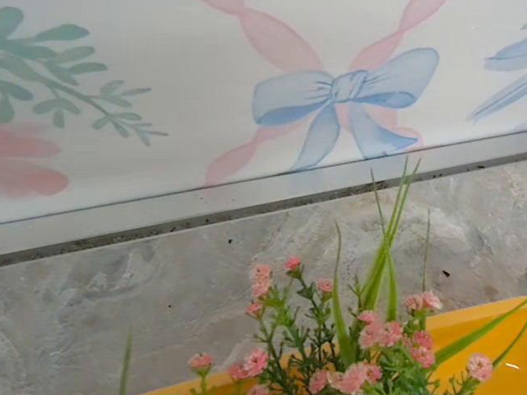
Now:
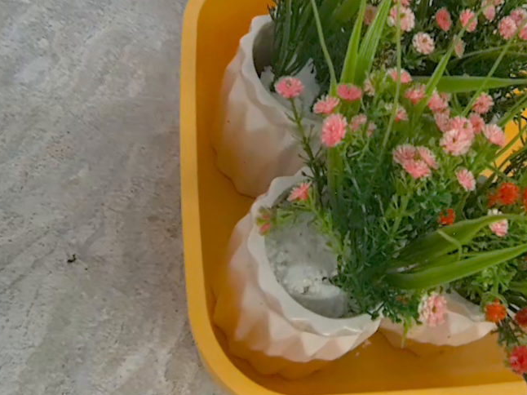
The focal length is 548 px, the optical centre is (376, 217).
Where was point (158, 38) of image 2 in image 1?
out of view
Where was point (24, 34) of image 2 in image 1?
out of view
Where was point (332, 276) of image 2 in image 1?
out of view
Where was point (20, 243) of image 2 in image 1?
out of view
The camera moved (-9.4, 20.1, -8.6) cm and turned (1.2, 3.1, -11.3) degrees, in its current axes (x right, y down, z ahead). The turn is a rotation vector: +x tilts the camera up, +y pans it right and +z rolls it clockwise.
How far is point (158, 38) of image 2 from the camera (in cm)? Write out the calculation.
Match in image 1: out of view, so can't triangulate
Estimated depth ≈ 36.9 cm
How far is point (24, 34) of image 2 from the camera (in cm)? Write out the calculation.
Match in image 1: out of view, so can't triangulate
Estimated depth ≈ 33.0 cm
